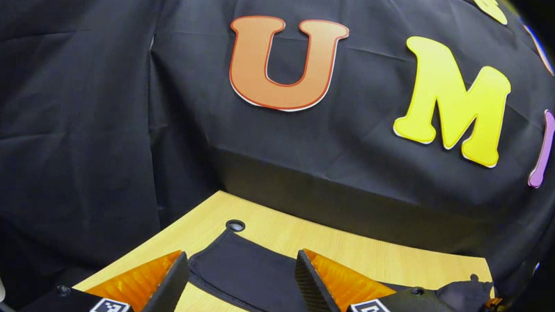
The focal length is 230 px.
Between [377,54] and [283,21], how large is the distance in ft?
0.634

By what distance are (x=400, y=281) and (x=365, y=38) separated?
620mm

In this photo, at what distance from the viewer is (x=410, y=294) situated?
6.5cm

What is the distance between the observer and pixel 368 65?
13.99 inches

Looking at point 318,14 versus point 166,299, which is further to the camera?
point 318,14

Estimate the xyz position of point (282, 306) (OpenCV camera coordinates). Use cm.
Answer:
(2.0, 31.6, 32.6)

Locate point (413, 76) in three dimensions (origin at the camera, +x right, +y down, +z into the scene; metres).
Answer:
(0.257, -0.166, 0.332)

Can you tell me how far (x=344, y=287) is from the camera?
3.48 inches

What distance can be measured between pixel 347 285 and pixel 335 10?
46.9 centimetres

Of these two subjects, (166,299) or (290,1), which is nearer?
(166,299)

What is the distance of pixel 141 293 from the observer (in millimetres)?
70

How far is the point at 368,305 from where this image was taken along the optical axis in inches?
2.48

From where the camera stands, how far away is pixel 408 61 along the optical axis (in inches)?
12.86

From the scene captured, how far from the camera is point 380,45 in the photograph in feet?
1.095

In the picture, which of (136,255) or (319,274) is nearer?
(319,274)

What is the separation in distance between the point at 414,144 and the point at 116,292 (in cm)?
47.5

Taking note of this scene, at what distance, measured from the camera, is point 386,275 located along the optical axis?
42.9 cm
